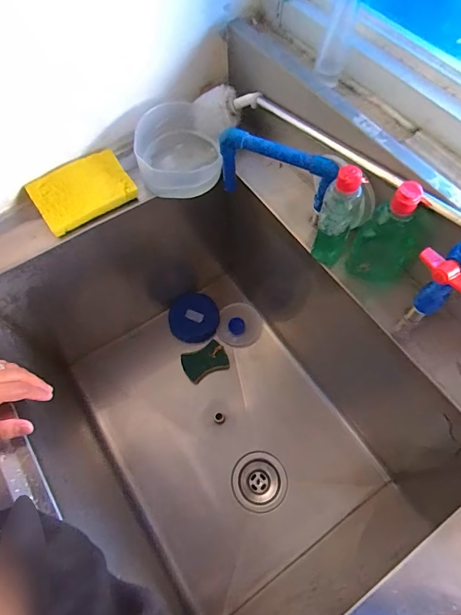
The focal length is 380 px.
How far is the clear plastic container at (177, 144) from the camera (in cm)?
64.2
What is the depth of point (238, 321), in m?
0.932
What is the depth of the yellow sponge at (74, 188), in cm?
61.1
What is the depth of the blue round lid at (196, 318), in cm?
93.9
